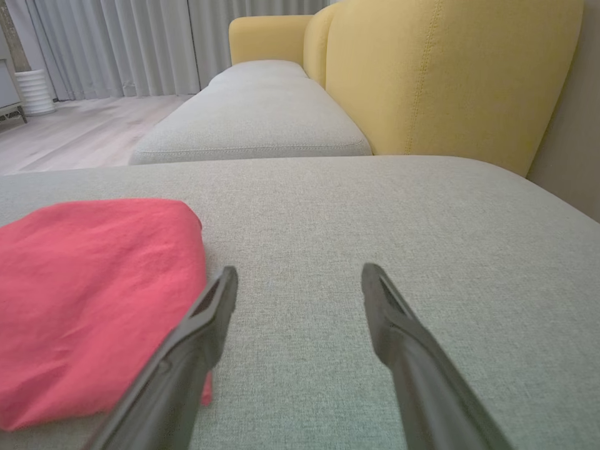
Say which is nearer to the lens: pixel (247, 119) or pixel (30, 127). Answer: pixel (247, 119)
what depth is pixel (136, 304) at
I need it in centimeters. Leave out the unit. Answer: 17.8
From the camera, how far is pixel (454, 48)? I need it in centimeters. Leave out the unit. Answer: 55.0
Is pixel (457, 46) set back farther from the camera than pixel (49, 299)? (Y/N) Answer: Y
